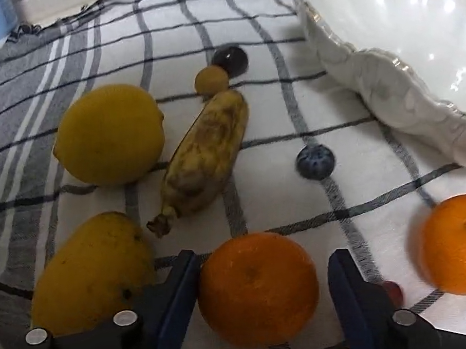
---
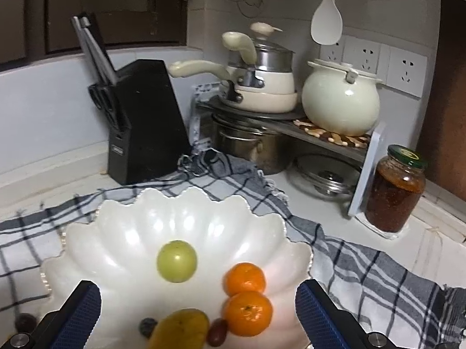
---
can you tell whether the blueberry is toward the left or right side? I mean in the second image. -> left
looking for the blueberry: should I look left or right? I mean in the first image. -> right
